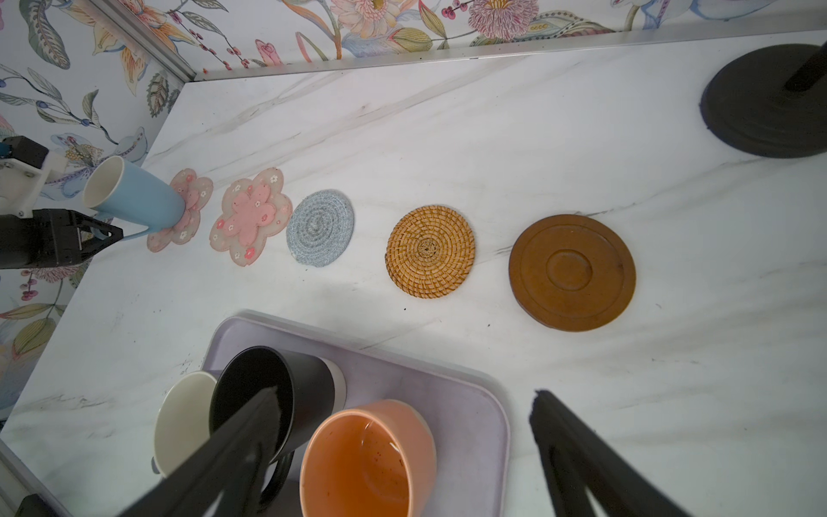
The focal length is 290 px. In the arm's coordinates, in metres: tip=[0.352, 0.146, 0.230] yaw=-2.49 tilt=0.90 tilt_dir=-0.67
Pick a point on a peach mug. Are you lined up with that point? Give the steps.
Peach mug: at (368, 465)
Going straight down, the gripper lands at: (471, 390)
Gap right in the image ≈ -0.104 m
Gap up in the image ≈ -0.063 m
Image right, in the arm's axes = (cos(yaw), sin(yaw)) = (cos(-2.49), sin(-2.49)) = (-0.795, -0.606)
Image up, in the arm's axes = (-sin(yaw), cos(yaw)) = (0.606, -0.795)
Move = gap right × image right + gap up × image up = -0.104 × (-0.795, -0.606) + (-0.063) × (0.606, -0.795) = (0.045, 0.113) m
Goal = tip + move = (0.352, 0.146) + (0.045, 0.113) = (0.397, 0.259) m
Distance to move = √(0.045² + 0.113²) = 0.122 m
Lined up (within 0.02 m)? 0.122 ≥ 0.02, so no
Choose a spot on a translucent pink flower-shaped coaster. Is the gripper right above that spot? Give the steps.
Translucent pink flower-shaped coaster: at (256, 209)
Going straight down, the gripper lands at: (471, 390)
Gap right in the image ≈ -0.313 m
Gap up in the image ≈ 0.239 m
Image right, in the arm's axes = (cos(yaw), sin(yaw)) = (cos(-2.49), sin(-2.49)) = (-0.795, -0.606)
Image up, in the arm's axes = (-sin(yaw), cos(yaw)) = (0.606, -0.795)
Move = gap right × image right + gap up × image up = -0.313 × (-0.795, -0.606) + 0.239 × (0.606, -0.795) = (0.394, 0.000) m
Goal = tip + move = (0.352, 0.146) + (0.394, 0.000) = (0.746, 0.146) m
Distance to move = √(0.394² + 0.000²) = 0.394 m
Lined up (within 0.02 m)? 0.394 ≥ 0.02, so no
